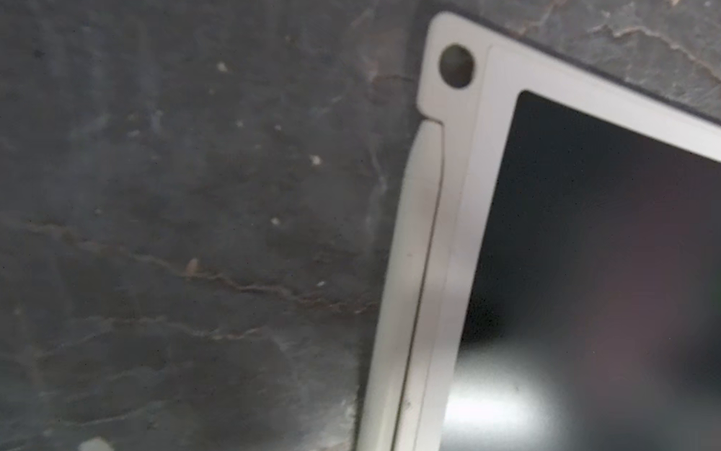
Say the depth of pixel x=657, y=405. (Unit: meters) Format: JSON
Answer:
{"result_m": 0.130}
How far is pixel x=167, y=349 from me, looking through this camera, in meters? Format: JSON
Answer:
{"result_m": 0.114}
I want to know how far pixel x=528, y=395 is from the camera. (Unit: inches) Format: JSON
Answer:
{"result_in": 4.9}
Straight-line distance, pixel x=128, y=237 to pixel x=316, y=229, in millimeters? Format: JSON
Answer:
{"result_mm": 34}
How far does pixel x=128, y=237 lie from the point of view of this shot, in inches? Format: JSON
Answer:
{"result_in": 4.3}
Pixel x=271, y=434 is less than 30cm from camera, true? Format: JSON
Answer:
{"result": true}
